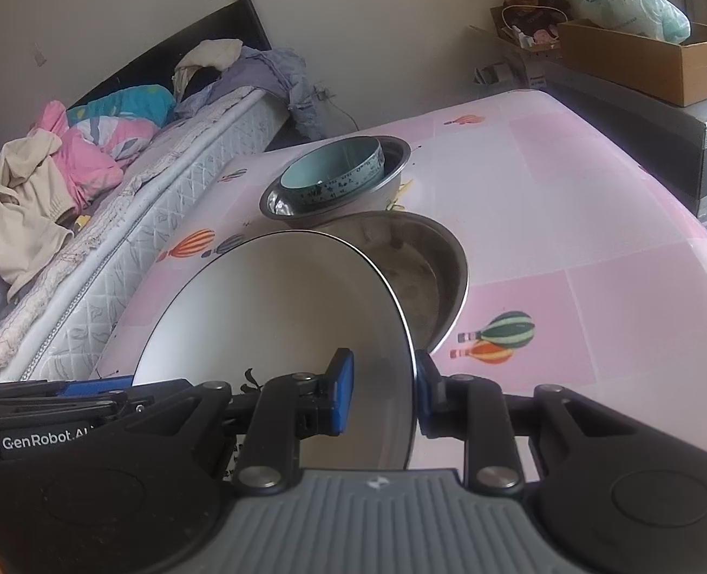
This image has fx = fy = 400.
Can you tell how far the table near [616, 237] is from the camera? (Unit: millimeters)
260 millimeters, roughly.
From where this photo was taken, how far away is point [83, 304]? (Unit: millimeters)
645 millimeters, roughly.
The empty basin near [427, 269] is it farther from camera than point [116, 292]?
No
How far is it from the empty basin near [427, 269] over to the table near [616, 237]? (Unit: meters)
Looks like 0.153 meters.
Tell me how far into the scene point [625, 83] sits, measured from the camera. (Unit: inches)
Looks like 23.5 inches.
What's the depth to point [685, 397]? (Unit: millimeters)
Around 158 millimeters.
